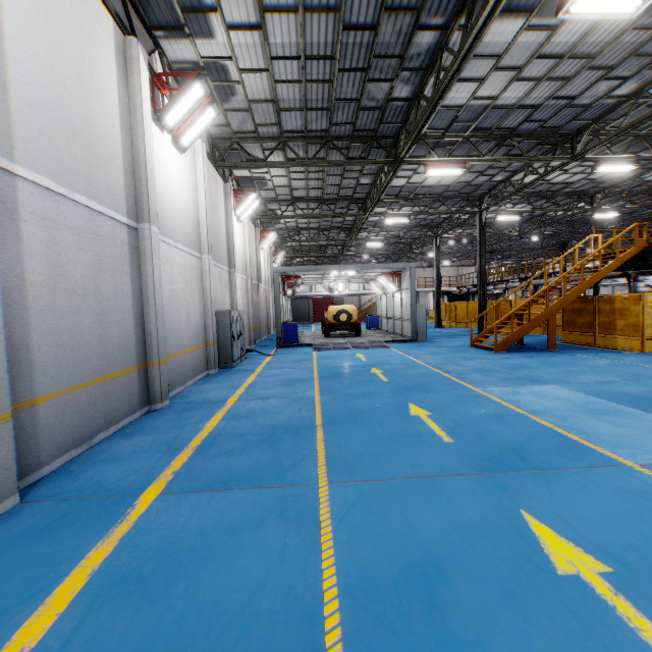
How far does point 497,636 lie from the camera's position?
2074mm

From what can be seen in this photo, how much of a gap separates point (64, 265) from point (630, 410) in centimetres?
1006

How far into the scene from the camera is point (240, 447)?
5102 millimetres

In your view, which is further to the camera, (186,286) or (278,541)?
(186,286)

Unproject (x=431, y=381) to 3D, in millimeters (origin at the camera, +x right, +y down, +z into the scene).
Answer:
(2911, 1533, 9000)

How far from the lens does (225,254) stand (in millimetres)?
14484

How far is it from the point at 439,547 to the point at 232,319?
35.8 feet

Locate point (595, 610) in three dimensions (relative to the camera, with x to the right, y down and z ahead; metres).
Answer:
(1.83, 1.94, 2.22)

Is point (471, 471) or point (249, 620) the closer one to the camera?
point (249, 620)

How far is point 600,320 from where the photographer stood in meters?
14.2

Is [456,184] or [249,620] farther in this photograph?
[456,184]

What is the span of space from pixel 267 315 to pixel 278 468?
76.5 feet

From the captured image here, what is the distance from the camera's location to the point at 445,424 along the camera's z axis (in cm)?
576

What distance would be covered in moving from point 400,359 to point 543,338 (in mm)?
10350

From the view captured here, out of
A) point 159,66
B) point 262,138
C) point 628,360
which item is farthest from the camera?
point 262,138

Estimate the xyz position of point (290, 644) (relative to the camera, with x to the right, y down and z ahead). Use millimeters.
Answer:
(-223, 2024, 2072)

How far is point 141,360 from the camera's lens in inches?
276

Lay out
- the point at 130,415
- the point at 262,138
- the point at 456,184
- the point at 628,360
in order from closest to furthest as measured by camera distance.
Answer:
the point at 130,415, the point at 628,360, the point at 262,138, the point at 456,184

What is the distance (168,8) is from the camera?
7.54 meters

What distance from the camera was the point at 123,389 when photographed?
20.8ft

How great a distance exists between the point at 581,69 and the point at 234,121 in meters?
11.4

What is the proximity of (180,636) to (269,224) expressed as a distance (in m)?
27.0

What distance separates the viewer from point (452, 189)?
2030 centimetres
